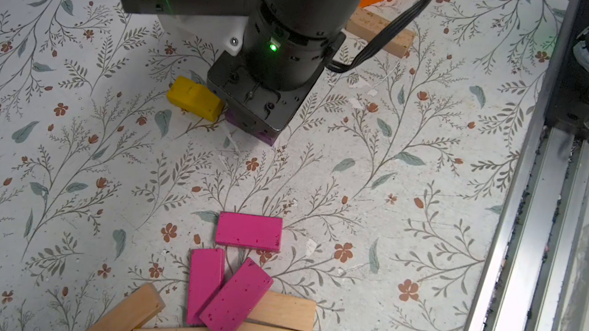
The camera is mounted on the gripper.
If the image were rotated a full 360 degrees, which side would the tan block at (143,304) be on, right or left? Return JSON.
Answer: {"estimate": "left"}
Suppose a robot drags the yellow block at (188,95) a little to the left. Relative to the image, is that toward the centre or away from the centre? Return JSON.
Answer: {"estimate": "away from the centre"}
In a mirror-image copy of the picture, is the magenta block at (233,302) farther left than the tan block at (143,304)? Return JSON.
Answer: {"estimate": "yes"}
